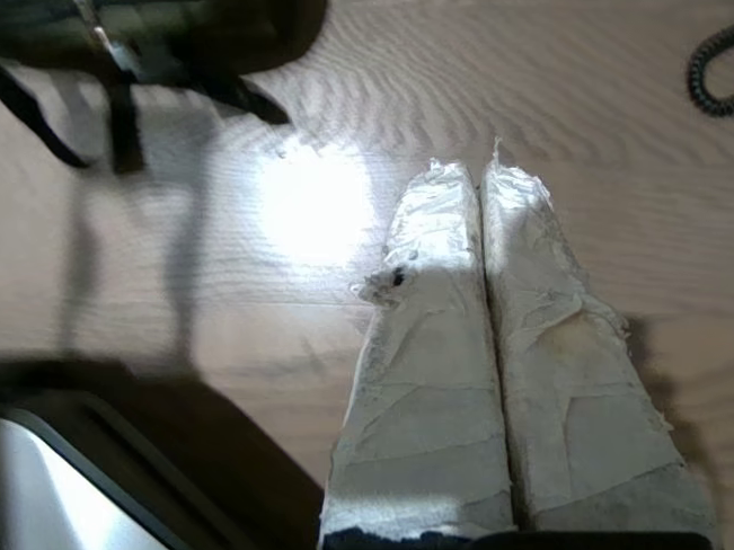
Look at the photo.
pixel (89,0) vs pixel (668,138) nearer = pixel (89,0)
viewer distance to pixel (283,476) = 65.0 cm
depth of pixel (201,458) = 65.4 cm
